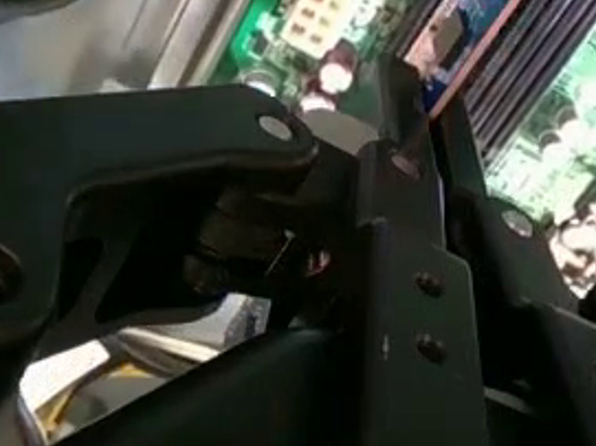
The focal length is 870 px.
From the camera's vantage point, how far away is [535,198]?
215 millimetres

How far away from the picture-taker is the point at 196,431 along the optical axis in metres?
0.07

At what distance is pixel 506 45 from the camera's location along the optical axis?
18.6 centimetres

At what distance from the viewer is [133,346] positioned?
25.2 centimetres

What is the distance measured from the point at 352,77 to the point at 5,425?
12.9 cm

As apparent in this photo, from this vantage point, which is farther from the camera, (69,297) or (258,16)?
(258,16)

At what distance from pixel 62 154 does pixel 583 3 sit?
13.0cm

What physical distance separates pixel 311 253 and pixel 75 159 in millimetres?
37

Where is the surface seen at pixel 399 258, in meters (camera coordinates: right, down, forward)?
(0.011, 0.004, 0.095)

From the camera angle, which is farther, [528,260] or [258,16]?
[258,16]

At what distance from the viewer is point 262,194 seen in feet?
0.35

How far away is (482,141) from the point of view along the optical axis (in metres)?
0.20

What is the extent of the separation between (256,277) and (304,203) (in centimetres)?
1.1

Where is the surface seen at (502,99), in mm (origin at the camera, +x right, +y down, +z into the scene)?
(47, -28, 194)

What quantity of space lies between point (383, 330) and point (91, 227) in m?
0.03

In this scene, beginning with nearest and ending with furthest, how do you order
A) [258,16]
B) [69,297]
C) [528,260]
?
[69,297] → [528,260] → [258,16]

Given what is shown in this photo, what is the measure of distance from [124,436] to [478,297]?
0.06m

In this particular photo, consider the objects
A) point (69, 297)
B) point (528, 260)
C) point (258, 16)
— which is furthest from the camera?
point (258, 16)

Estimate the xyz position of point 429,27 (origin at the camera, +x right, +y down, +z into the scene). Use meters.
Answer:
(0.029, -0.042, 0.184)

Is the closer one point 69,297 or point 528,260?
point 69,297

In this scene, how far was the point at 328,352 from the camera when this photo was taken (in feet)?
0.29

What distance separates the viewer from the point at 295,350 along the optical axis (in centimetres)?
8.7

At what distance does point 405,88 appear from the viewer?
149 millimetres
